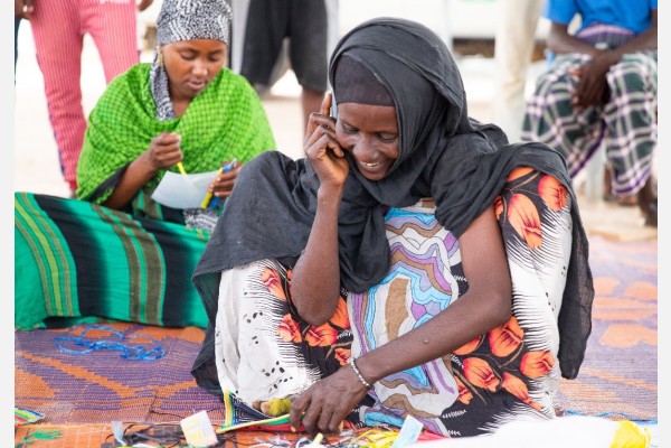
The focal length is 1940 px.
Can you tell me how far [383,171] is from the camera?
478 cm

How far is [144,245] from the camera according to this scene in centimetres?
700

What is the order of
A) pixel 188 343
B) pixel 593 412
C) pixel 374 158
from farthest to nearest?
1. pixel 188 343
2. pixel 593 412
3. pixel 374 158

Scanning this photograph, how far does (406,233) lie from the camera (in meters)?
5.04

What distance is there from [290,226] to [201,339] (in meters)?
1.65

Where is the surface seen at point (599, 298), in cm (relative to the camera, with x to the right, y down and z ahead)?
(110, 31, 802)

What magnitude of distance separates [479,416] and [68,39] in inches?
170

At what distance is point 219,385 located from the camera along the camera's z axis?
216 inches

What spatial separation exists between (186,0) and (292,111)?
37.3ft

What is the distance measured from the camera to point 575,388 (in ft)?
19.5

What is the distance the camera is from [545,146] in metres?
4.81

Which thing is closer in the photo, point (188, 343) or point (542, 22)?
point (188, 343)

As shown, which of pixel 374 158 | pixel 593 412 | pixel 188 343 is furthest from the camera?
pixel 188 343

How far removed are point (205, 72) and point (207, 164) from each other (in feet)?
1.10

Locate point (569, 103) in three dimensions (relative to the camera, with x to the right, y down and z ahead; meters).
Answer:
(1.20, -0.62, 9.91)

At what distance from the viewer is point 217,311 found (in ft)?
17.3

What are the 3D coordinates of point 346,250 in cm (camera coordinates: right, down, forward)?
(3, 7, 507)

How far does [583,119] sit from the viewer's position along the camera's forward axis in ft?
32.7

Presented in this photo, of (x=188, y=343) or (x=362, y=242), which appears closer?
(x=362, y=242)

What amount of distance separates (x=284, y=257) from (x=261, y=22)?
4.33m

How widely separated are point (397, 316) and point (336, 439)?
36 centimetres

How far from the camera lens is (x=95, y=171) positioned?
7.14 meters

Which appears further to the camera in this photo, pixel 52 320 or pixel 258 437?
pixel 52 320
